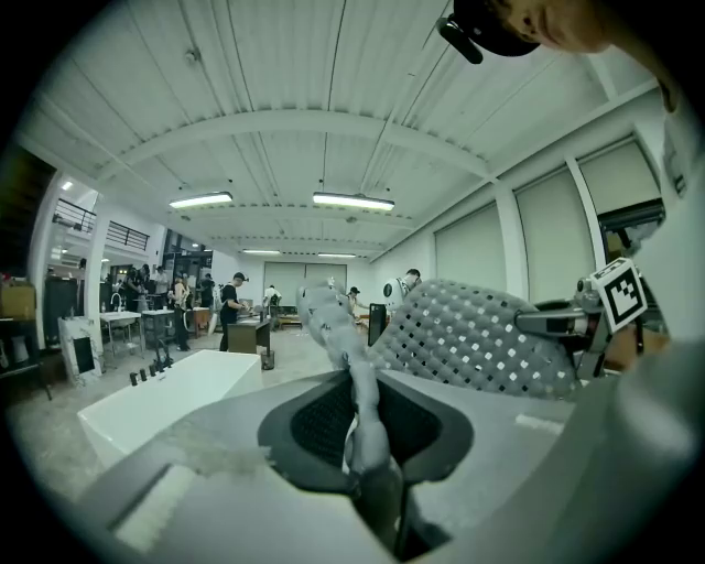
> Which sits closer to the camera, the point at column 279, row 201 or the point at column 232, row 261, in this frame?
the point at column 279, row 201
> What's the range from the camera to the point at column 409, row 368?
0.29 m
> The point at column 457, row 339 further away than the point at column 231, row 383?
no
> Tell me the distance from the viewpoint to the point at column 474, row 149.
1.33 m
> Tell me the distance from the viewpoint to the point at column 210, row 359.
1.22 m
